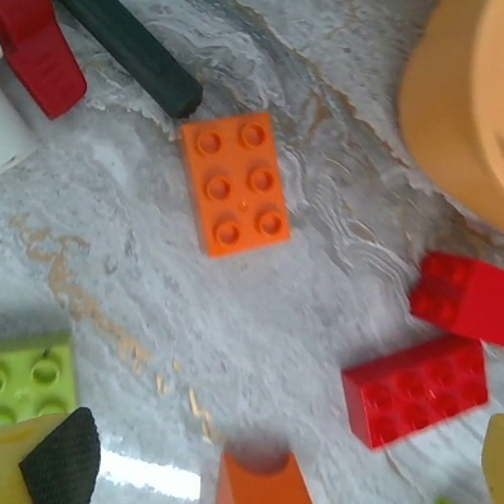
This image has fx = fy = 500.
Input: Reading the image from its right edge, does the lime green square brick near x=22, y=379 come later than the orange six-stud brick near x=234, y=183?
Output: yes
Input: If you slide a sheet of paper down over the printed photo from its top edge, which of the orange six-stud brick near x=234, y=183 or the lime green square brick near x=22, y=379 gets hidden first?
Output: the orange six-stud brick
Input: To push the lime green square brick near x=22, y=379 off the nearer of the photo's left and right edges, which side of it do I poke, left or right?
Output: right
